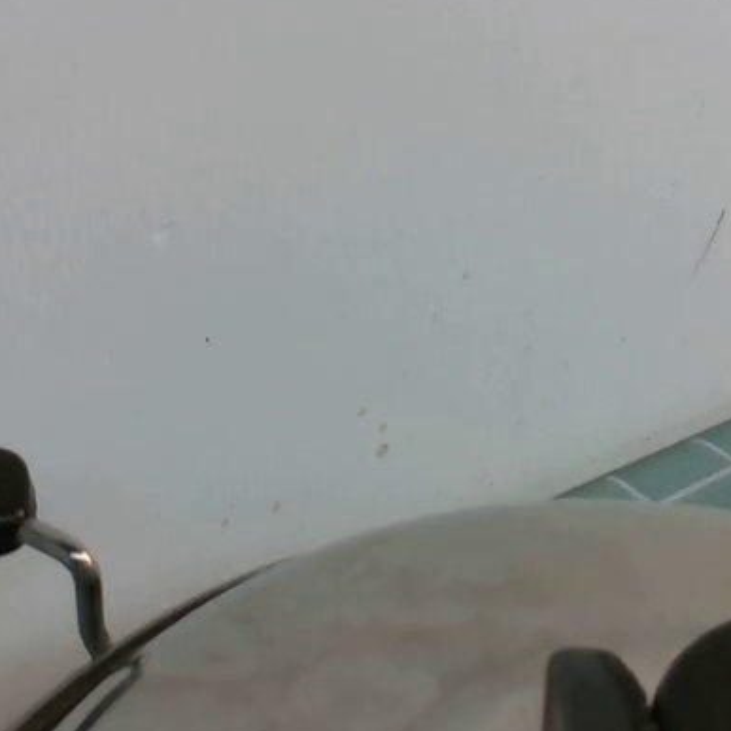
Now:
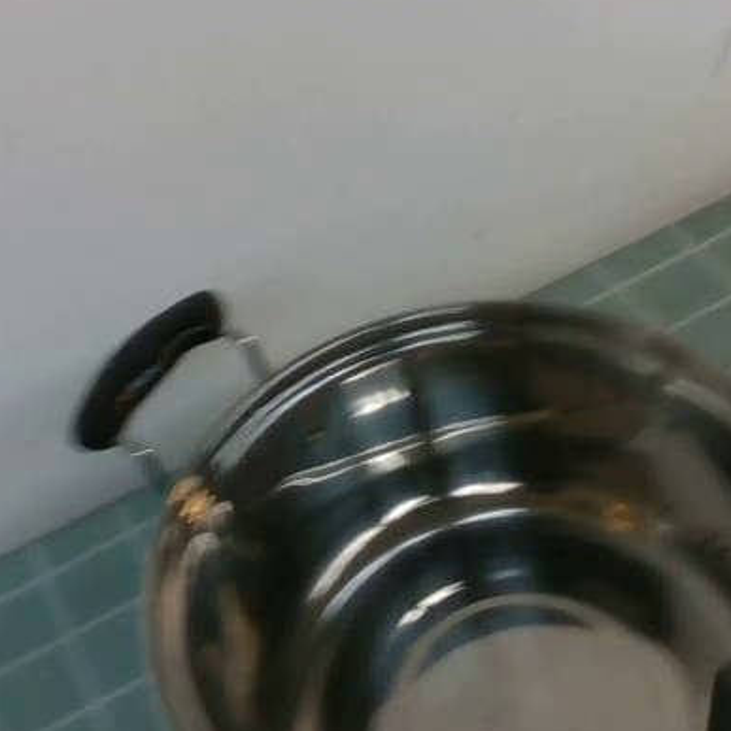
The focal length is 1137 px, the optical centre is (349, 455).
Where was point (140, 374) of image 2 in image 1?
out of view
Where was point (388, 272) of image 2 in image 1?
[240, 492]
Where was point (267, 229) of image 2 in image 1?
[70, 391]
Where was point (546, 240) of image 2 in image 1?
[450, 471]
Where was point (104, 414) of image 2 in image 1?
out of view
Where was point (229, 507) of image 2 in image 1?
out of view
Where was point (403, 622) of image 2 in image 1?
out of view
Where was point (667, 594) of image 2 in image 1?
out of view
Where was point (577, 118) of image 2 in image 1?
[522, 295]
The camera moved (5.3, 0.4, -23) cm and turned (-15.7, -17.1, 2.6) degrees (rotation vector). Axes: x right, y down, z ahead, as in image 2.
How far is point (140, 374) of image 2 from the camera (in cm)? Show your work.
In image 1: out of view, so can't triangulate
Depth ≈ 45.2 cm
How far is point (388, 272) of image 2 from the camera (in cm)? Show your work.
In image 1: (240, 492)
Lens distortion: small
With the camera's turn undone = (240, 492) rotated by (15.7, 17.1, -2.6) degrees = (581, 168)
Disparity in x = 581 − 388 = 193 px
Pixels from centre = 581 − 349 = 232 px
Depth = (focal length × move right − pixels from centre × move ahead) / disparity = (1137 × 5.3 − 232 × (-23)) / 193 = (6026.1 − (-5336)) / 193 = 11362.1 / 193 = 58.9 cm
